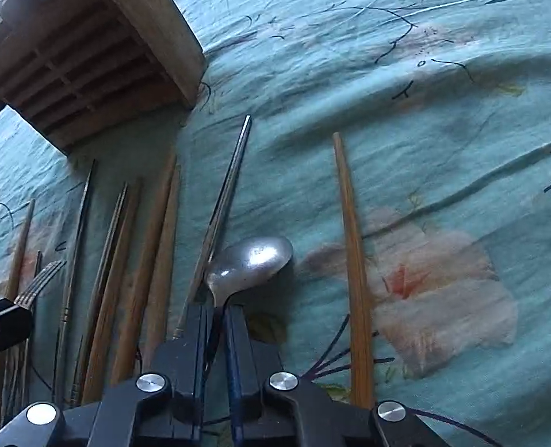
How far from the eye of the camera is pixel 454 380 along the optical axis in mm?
91

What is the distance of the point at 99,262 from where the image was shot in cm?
17.6

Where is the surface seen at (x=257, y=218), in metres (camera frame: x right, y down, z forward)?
(-0.008, -0.002, 0.153)

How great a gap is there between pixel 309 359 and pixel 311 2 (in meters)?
0.263

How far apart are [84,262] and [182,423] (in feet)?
0.476

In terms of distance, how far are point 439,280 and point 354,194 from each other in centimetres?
5.0

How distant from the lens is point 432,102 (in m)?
0.151

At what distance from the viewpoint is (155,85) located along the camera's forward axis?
0.691 ft

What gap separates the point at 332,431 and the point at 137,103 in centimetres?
23.0

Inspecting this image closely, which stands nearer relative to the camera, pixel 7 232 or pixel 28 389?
pixel 28 389

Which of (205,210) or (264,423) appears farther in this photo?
(205,210)

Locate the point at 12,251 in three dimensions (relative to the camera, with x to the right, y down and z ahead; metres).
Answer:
(-0.204, 0.023, 0.223)

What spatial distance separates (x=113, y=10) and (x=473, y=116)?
0.197 meters

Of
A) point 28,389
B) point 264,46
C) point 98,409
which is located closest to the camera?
point 98,409

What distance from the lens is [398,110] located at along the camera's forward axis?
156mm

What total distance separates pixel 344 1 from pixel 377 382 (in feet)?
0.843

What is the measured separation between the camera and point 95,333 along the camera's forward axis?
0.143 m

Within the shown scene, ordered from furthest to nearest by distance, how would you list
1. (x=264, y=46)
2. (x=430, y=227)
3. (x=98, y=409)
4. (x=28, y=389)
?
(x=264, y=46), (x=28, y=389), (x=430, y=227), (x=98, y=409)

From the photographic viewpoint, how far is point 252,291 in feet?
0.441

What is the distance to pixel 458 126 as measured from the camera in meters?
0.139

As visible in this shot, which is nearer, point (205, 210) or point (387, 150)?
point (387, 150)

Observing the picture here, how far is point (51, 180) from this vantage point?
256 millimetres

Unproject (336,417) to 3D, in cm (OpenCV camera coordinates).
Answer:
(1.6, 4.4, 7.2)
